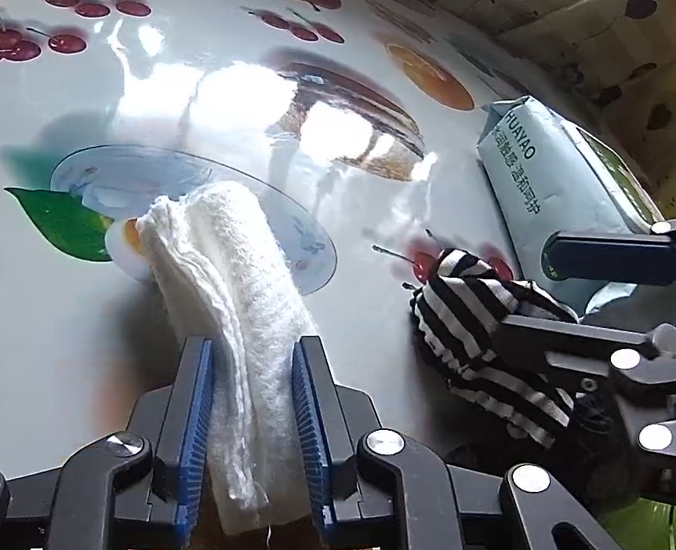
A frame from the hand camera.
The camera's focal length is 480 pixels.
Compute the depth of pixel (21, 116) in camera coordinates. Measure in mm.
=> 152
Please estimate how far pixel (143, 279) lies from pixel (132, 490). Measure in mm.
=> 88
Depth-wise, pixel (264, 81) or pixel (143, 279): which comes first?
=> pixel (143, 279)
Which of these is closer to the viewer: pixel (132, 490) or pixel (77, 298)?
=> pixel (132, 490)
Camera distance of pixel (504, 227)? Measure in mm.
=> 264
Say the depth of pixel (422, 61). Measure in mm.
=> 354
